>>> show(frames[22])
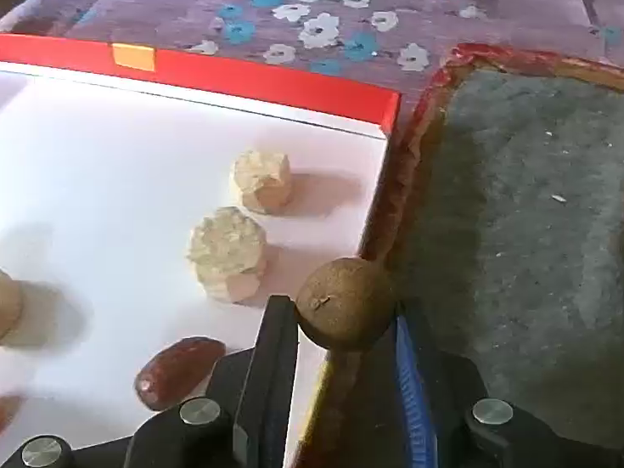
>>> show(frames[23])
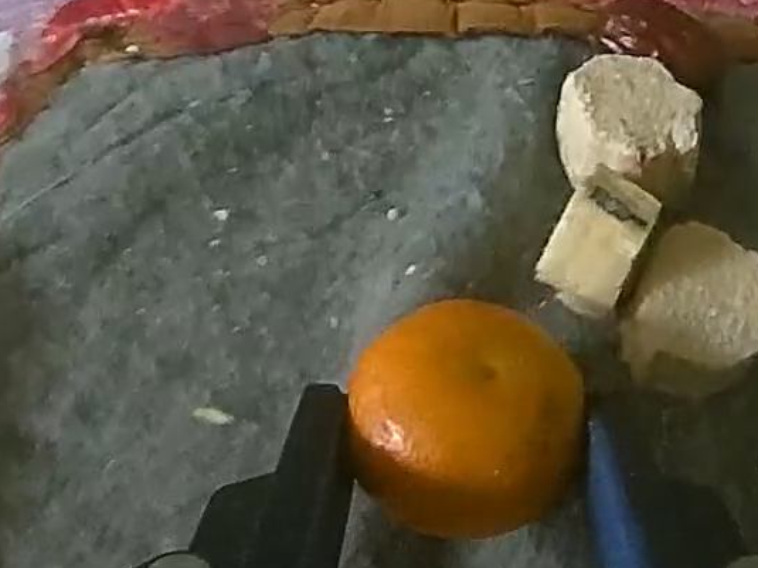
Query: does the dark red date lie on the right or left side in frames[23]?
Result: right
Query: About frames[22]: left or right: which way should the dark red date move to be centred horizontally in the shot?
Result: right
